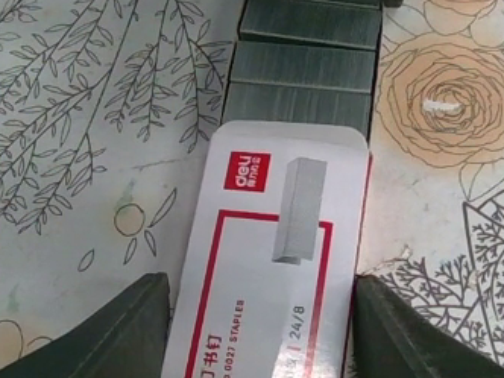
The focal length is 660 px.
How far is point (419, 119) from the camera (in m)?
0.169
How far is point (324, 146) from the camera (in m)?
0.154
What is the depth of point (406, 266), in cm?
15.5
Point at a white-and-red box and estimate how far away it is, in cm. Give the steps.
Position in the image: (252, 368)
Edges: (185, 264), (351, 291)
Span in pixels = sqrt((351 - 185)^2 + (291 - 264)^2) = 168 px
True span ≈ 3.8 cm
Depth = focal length * true span / span in pixels = 660 * 3.8 / 168 = 14.9 cm
